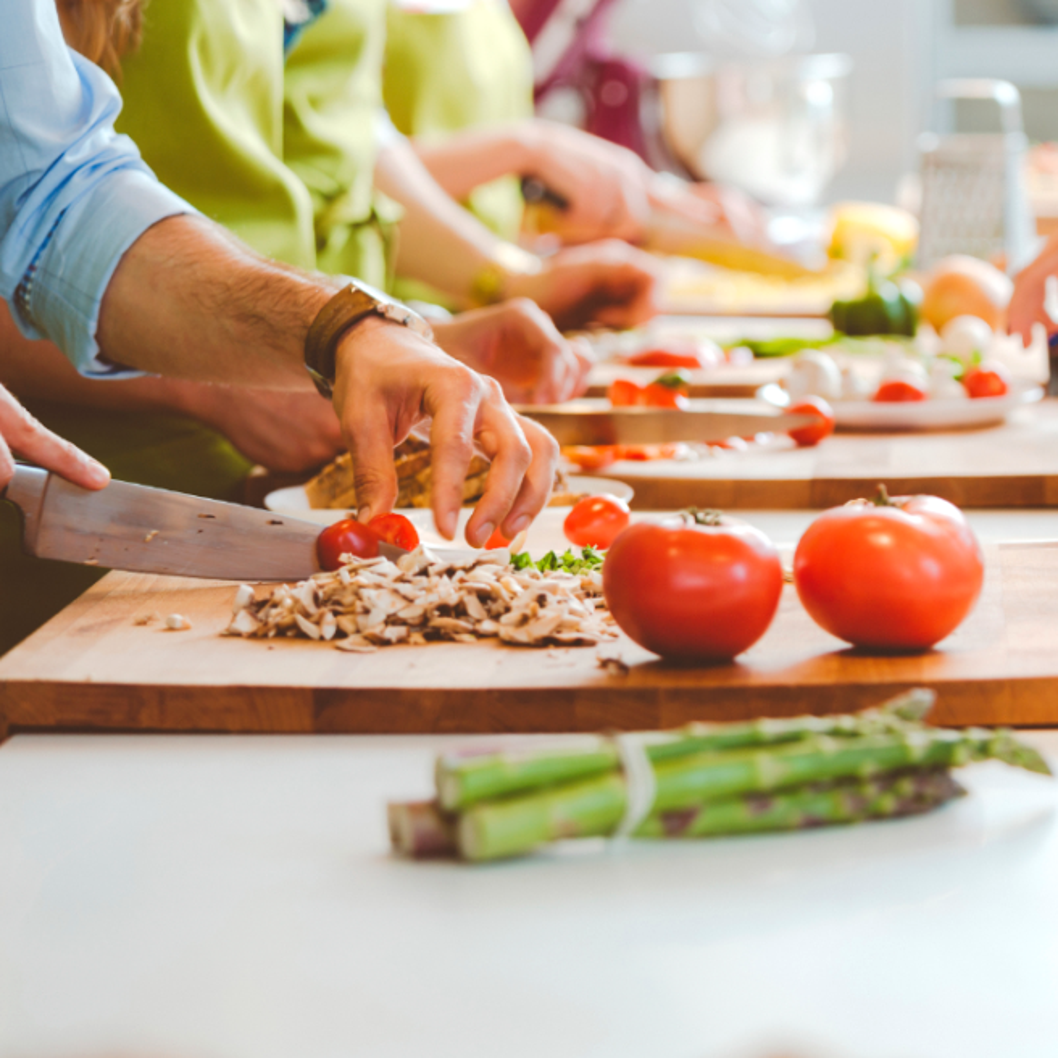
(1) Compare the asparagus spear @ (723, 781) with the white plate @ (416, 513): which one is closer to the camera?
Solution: The asparagus spear
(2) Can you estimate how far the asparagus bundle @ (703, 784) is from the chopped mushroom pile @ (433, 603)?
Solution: 22.9 cm
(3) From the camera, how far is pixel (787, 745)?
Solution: 77.9 cm
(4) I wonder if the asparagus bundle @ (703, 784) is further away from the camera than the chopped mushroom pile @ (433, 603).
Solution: No
